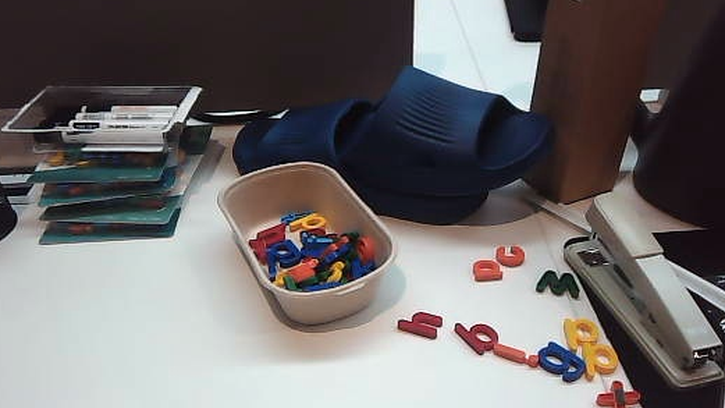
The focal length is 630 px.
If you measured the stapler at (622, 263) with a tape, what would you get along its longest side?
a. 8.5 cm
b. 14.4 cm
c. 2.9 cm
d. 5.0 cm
b
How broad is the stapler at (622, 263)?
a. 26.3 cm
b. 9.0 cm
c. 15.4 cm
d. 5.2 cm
d
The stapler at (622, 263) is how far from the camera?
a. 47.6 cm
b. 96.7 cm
a
